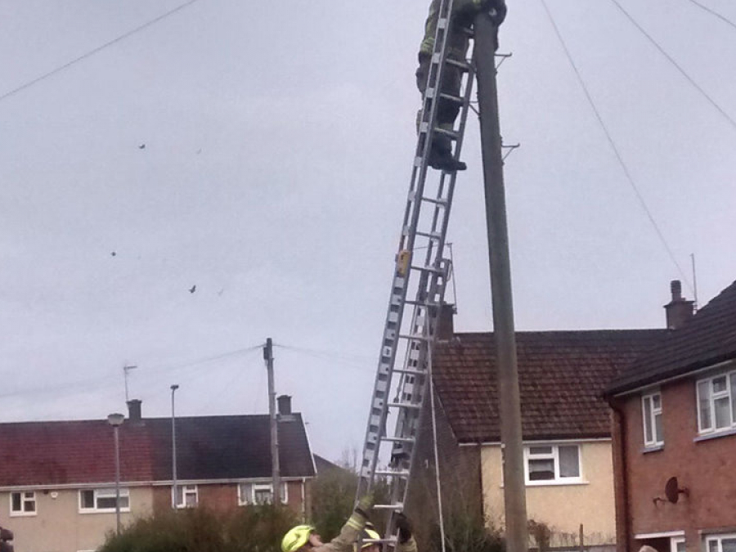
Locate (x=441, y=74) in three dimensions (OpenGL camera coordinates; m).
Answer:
(0.62, 1.72, -11.99)

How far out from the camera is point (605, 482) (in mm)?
34052

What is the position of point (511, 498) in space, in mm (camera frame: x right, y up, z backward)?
(1072, -1662, -10497)

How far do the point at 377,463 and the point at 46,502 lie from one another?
154 ft

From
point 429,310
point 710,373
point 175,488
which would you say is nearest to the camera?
point 429,310

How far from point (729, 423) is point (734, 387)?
0.61m

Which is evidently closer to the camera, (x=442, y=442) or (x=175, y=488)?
(x=442, y=442)

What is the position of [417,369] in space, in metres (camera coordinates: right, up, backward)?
(0.45, -0.85, -12.88)

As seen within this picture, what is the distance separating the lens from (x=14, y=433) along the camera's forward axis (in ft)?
198

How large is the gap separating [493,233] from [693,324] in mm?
15945

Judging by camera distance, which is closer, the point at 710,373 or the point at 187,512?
the point at 710,373

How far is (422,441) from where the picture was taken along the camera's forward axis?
3695 centimetres

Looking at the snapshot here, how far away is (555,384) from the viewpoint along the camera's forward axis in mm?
35540

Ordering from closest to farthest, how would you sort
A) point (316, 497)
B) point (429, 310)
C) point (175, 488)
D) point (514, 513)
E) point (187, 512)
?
1. point (514, 513)
2. point (429, 310)
3. point (187, 512)
4. point (316, 497)
5. point (175, 488)

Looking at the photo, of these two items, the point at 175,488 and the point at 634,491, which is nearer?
the point at 634,491

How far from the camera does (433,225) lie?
12.4m

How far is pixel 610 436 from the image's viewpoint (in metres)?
33.6

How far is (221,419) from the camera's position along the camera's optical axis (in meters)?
62.1

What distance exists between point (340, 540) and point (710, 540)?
14911 mm

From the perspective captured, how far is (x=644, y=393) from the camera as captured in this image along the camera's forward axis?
25.8 m

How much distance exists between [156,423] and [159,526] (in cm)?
2905

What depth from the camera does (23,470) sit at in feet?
190

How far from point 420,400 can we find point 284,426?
48757mm
